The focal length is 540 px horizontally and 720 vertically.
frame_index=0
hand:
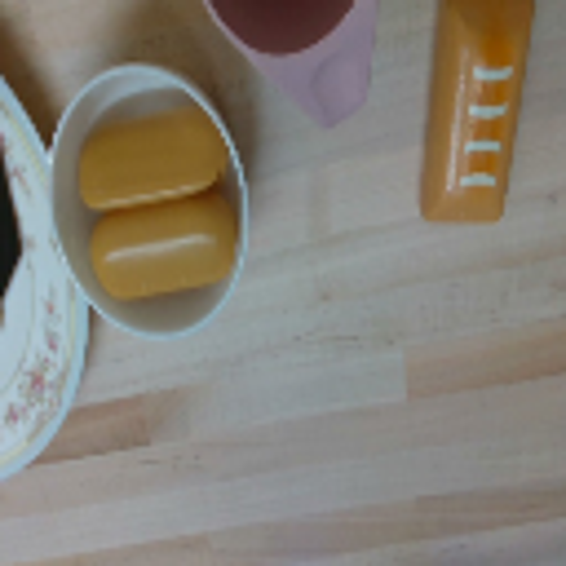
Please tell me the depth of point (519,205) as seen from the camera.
35.0 cm
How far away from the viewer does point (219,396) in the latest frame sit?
39.9 cm
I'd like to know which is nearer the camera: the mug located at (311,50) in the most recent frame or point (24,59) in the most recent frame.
the mug located at (311,50) in the most recent frame
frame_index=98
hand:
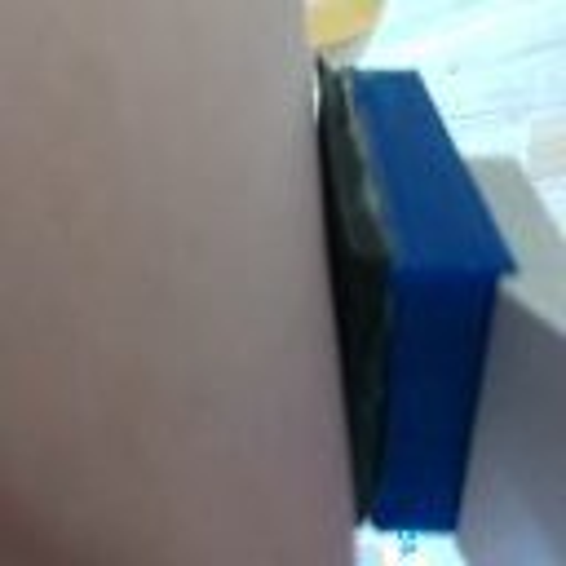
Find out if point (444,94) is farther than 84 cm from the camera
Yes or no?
no
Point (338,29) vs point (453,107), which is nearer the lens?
point (338,29)
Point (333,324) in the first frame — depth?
37.9 cm
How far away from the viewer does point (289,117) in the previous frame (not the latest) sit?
32.9 cm
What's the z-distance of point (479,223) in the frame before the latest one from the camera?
35.5 cm
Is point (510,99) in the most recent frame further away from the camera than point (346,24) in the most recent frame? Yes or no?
yes
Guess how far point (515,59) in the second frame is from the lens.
36.2 cm
